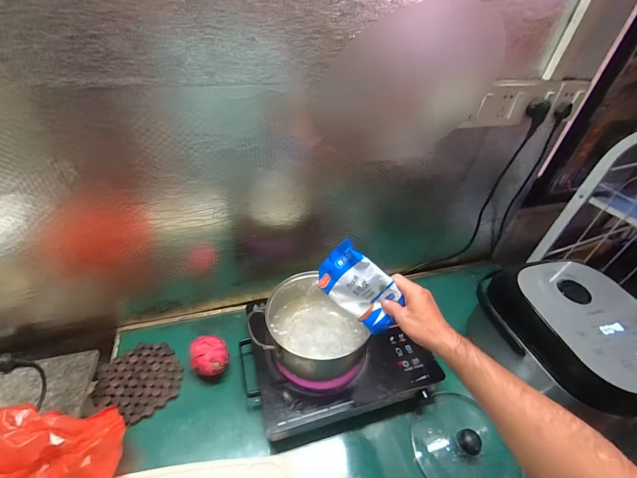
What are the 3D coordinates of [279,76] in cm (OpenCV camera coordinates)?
(-6.8, -28.7, 55.4)

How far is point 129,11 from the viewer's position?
43.6 cm

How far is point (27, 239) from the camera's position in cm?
61.0

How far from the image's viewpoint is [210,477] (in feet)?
1.827

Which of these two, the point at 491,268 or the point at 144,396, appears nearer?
the point at 144,396

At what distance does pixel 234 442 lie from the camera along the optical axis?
0.617m

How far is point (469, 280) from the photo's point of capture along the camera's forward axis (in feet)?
3.766

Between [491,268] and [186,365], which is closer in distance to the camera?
[186,365]

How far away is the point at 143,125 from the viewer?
1.788 ft

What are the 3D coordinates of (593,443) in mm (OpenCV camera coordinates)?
(283, 211, 322)

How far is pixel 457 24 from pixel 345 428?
0.831 meters

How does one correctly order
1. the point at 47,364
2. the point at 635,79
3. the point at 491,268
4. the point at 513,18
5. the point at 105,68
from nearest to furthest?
the point at 105,68
the point at 513,18
the point at 47,364
the point at 635,79
the point at 491,268

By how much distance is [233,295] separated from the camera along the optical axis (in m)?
0.879

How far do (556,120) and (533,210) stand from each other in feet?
1.196

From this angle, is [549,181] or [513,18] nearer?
[513,18]

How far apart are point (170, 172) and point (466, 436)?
2.599ft

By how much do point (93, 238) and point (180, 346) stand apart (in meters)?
0.316

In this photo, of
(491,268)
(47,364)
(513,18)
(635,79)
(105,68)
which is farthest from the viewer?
(491,268)

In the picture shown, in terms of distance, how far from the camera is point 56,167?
538 mm

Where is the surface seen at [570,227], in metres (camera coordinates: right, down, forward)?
(0.795, -0.037, 0.987)

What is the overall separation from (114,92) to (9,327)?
0.674 meters

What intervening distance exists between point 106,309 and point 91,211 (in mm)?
338

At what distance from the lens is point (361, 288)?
544 millimetres
